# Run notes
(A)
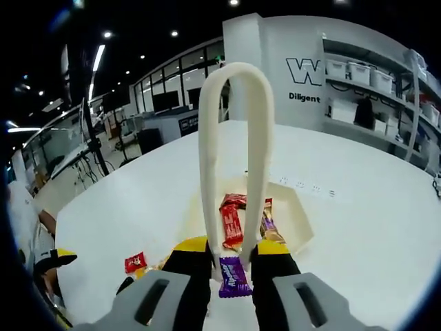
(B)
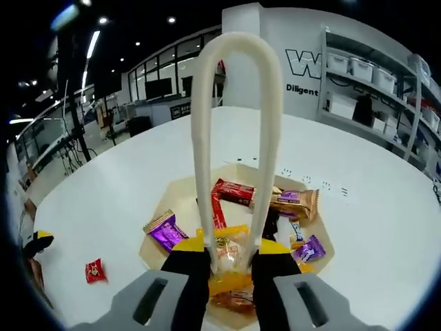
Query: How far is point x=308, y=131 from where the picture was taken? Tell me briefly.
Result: Close to 19.6 inches.
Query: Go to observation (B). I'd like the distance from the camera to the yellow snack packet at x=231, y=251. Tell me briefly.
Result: Looks like 4.3 inches.
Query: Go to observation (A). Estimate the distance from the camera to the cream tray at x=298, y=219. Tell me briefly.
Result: Somewhere near 8.5 inches.
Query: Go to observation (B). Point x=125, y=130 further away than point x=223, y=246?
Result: Yes.
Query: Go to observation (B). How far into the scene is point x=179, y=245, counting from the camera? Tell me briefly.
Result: 3.3 inches, roughly.
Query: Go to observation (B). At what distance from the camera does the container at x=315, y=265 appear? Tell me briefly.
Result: 4.0 inches.
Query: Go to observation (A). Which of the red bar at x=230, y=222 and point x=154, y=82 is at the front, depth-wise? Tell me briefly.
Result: The red bar at x=230, y=222.
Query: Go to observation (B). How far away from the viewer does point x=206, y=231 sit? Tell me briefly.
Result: 2.9 inches, roughly.
